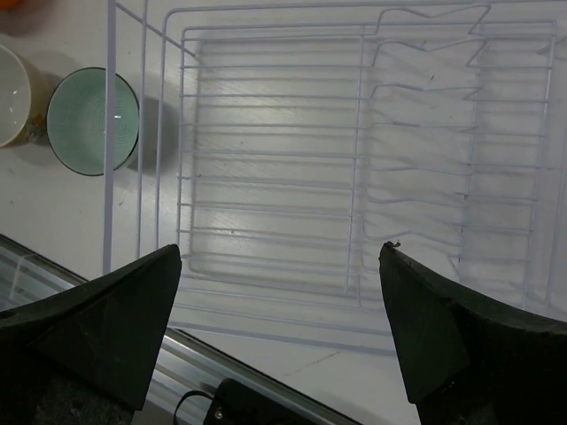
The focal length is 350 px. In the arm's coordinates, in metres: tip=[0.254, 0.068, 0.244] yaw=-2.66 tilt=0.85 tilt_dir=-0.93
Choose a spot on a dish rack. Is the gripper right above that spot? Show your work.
Dish rack: at (347, 127)
Going straight down, the gripper lands at: (327, 218)
Gap right in the picture ≈ 0.021 m
Gap up in the picture ≈ 0.097 m
Picture right, in the arm's axes = (cos(yaw), sin(yaw)) = (cos(-2.66), sin(-2.66)) = (-0.886, -0.463)
Picture up, in the arm's axes = (-sin(yaw), cos(yaw)) = (0.463, -0.886)
Move = gap right × picture right + gap up × picture up = 0.021 × (-0.886, -0.463) + 0.097 × (0.463, -0.886) = (0.026, -0.096) m
New position = tip + move = (0.254, 0.068) + (0.026, -0.096) = (0.280, -0.028) m
Distance to move = √(0.026² + (-0.096)²) = 0.099 m
Lined up (within 0.02 m)? 0.099 ≥ 0.02, so no
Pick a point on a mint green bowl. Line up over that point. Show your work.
Mint green bowl: at (75, 112)
Going straight down, the gripper lands at: (327, 218)
Gap right in the picture ≈ -0.281 m
Gap up in the picture ≈ 0.120 m
Picture right, in the arm's axes = (cos(yaw), sin(yaw)) = (cos(-2.66), sin(-2.66)) = (-0.886, -0.463)
Picture up, in the arm's axes = (-sin(yaw), cos(yaw)) = (0.463, -0.886)
Move = gap right × picture right + gap up × picture up = -0.281 × (-0.886, -0.463) + 0.120 × (0.463, -0.886) = (0.305, 0.024) m
New position = tip + move = (0.254, 0.068) + (0.305, 0.024) = (0.559, 0.092) m
Distance to move = √(0.305² + 0.024²) = 0.306 m
Lined up before the move (within 0.02 m)? 0.306 ≥ 0.02, so no
